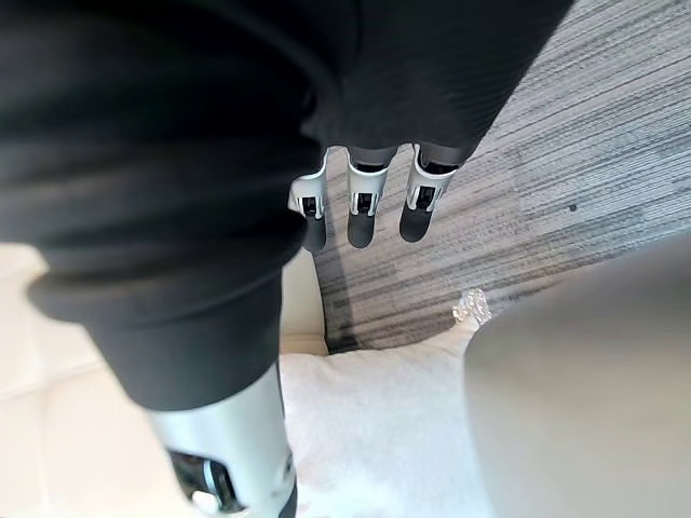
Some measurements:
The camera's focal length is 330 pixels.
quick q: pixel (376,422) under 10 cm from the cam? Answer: No.
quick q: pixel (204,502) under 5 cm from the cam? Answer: No.
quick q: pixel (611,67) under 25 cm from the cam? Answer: No.
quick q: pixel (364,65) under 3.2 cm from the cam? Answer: No.
